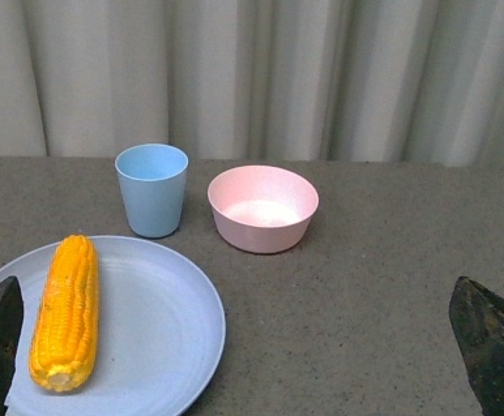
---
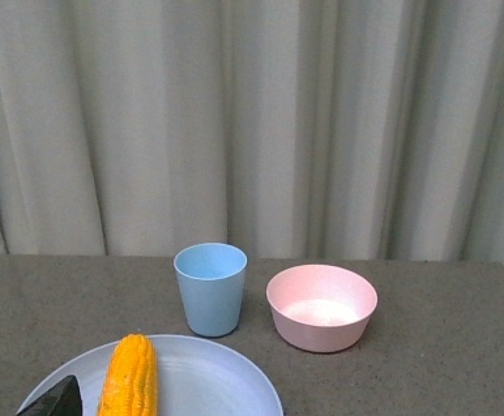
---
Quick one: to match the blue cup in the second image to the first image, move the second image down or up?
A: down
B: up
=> B: up
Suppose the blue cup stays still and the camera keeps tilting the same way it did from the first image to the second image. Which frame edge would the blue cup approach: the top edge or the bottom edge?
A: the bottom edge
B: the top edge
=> A: the bottom edge
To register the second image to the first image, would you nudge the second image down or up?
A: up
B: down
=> A: up
